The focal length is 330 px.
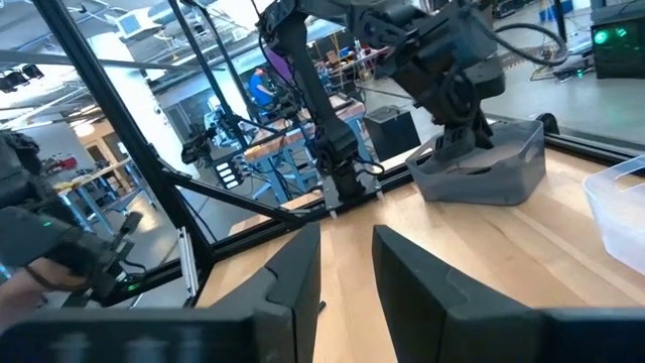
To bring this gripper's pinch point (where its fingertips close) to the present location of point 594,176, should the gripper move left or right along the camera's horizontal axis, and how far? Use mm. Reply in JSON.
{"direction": "right", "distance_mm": 275}

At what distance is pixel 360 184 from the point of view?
0.71 meters

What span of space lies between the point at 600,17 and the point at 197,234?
146.83 inches

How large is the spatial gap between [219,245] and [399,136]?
1916 mm

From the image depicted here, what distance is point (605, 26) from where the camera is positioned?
272.5cm

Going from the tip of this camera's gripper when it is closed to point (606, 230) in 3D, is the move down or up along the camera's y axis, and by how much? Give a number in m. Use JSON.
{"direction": "down", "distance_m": 0.035}

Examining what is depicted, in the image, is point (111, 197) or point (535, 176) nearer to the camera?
point (535, 176)

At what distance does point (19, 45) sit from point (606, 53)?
19.030 ft

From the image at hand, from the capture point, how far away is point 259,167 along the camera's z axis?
2.07 m

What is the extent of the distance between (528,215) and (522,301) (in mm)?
159

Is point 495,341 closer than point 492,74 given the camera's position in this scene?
Yes

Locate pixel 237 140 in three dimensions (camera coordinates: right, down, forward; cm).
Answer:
(-57.6, -26.0, 224.6)

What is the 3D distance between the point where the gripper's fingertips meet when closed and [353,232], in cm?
50.3

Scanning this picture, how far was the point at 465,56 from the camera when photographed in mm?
390

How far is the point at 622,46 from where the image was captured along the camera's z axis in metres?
2.65

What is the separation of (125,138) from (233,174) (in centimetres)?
145.4

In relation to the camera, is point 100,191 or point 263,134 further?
point 100,191

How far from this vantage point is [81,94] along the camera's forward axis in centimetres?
460.9

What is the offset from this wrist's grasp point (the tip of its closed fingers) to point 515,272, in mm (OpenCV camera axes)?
(213, 90, 263)

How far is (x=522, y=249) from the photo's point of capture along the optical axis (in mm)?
398

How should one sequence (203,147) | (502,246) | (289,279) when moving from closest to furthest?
(289,279) < (502,246) < (203,147)

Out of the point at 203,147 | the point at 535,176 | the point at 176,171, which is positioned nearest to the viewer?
the point at 535,176

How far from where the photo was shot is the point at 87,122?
4736 mm

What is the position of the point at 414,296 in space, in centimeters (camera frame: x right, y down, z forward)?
(2.1, 2.6, 7.2)

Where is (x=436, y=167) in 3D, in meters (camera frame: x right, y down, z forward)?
(0.220, -0.020, 0.618)

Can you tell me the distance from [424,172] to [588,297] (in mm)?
309

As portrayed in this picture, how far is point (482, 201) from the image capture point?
50.8 cm
